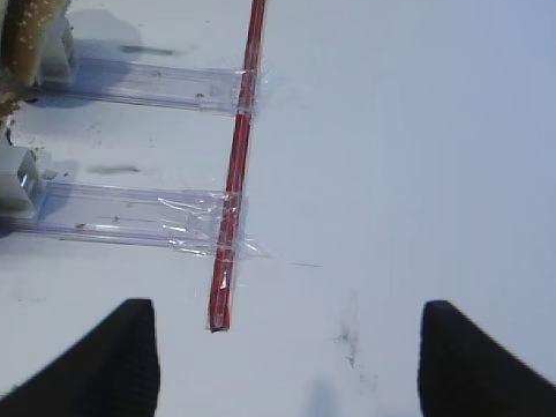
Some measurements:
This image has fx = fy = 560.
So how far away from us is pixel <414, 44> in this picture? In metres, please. 0.436
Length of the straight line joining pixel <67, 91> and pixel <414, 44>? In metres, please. 0.260
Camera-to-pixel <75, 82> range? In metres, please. 0.388
